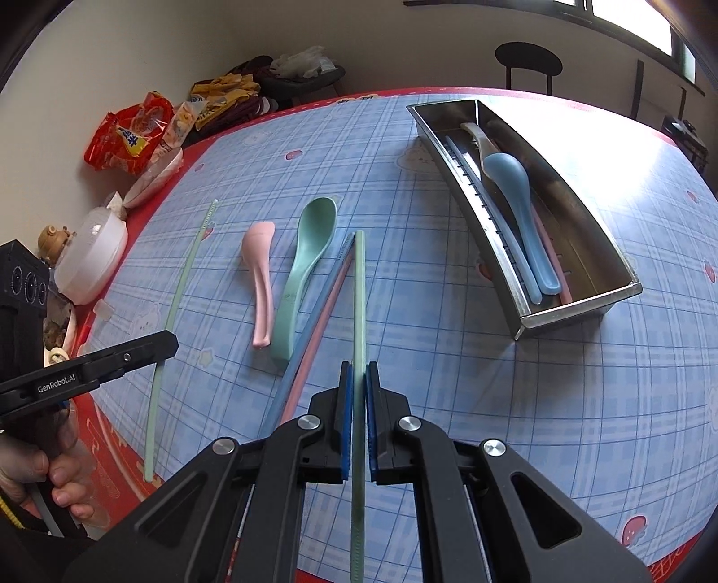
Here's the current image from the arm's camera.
Quick one: depth of the blue plaid tablecloth seen at [448, 359]? I need it in metres. Roughly is fine. Just the number.
Answer:
0.16
does the spot at [274, 92] exceed 2m in distance from the camera
Answer:
no
Which has the larger depth value, the spot at [281, 416] or the spot at [384, 104]?
Answer:
spot at [384, 104]
I need the actual distance from the spot at [274, 92] to the blue plaid tablecloth seen at [448, 359], not the on-screen one. I need it in metres. Roughly is fine. Just the number.
Answer:
1.03
